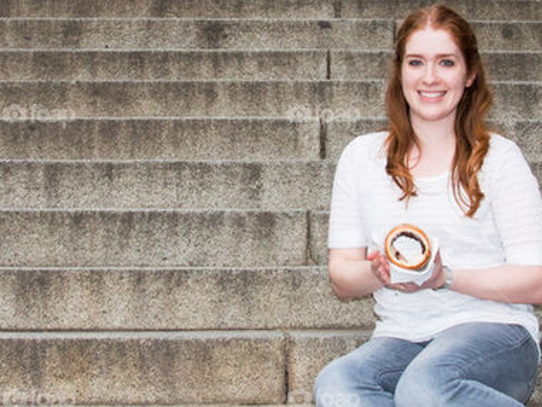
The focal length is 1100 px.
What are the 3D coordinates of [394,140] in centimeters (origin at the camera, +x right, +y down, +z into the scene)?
(30, -16, 268)

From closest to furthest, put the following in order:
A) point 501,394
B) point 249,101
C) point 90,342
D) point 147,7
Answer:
point 501,394 < point 90,342 < point 249,101 < point 147,7

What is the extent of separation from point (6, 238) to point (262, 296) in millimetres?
868

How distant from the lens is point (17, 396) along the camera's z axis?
9.79ft

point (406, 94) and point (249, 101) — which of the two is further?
point (249, 101)

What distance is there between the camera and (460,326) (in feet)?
8.40

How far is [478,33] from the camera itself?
500 cm

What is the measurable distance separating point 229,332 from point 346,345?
13.9 inches

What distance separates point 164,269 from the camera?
330 centimetres

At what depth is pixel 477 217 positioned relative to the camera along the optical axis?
102 inches

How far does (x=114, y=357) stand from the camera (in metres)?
2.98

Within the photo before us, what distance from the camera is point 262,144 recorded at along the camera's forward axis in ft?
13.6

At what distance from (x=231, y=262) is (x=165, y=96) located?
1.13 metres

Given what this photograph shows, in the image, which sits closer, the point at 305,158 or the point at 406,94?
the point at 406,94

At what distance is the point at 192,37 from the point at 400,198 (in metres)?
2.70

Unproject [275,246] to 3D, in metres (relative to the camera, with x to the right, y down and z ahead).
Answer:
(0.01, 0.14, 3.54)

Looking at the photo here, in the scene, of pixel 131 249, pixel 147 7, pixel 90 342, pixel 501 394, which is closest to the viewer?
pixel 501 394

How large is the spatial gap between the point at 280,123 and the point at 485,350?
181cm

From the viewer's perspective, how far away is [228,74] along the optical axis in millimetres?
4705

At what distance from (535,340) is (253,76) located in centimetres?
238

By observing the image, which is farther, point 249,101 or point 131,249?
point 249,101

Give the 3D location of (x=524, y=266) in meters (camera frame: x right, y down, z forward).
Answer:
(0.57, 0.14, 2.48)

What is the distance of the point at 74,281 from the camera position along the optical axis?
326 centimetres
